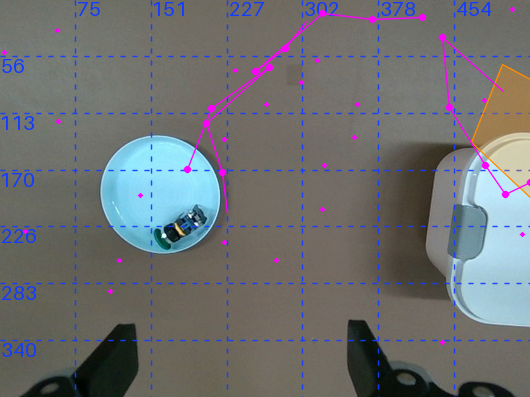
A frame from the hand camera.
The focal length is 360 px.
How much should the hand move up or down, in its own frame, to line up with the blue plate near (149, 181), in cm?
4.7 centimeters up
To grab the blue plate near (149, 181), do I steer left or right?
left
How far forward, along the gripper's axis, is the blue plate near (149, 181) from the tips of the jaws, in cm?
40.3 centimeters
